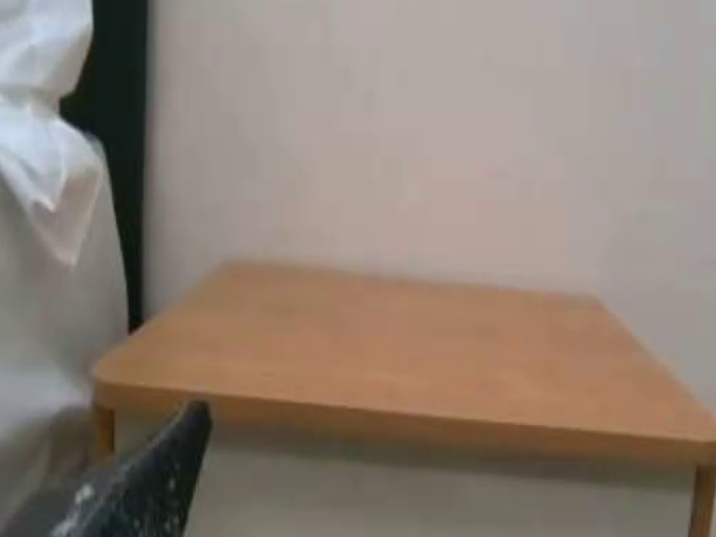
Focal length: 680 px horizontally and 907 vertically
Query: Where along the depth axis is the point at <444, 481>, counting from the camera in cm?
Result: 42.0 cm
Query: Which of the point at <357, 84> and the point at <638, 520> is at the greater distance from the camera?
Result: the point at <357, 84>
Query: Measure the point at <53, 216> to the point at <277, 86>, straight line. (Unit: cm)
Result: 27.8 cm
